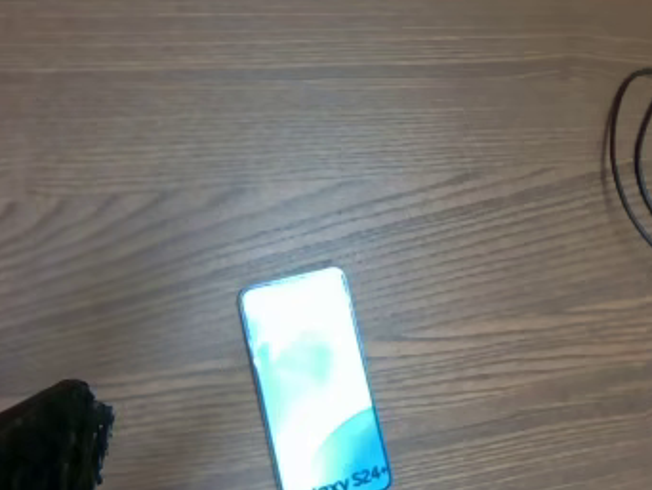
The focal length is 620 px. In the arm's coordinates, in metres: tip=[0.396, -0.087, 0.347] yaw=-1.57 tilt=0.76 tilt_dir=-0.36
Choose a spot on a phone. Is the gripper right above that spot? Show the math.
Phone: at (298, 317)
Spot straight below the gripper: (234, 366)
Gap right in the picture ≈ 0.040 m
Gap up in the picture ≈ 0.033 m
Picture right, in the arm's axes = (cos(yaw), sin(yaw)) = (cos(-1.57), sin(-1.57)) = (0.001, -1.000)
Picture up, in the arm's axes = (-sin(yaw), cos(yaw)) = (1.000, 0.001)
Move = gap right × picture right + gap up × picture up = 0.040 × (0.001, -1.000) + 0.033 × (1.000, 0.001) = (0.033, -0.040) m
Target = tip + move = (0.396, -0.087) + (0.033, -0.040) = (0.429, -0.127) m
Distance to move = √(0.033² + (-0.040)²) = 0.052 m
Lined up (within 0.02 m)? 0.052 ≥ 0.02, so no
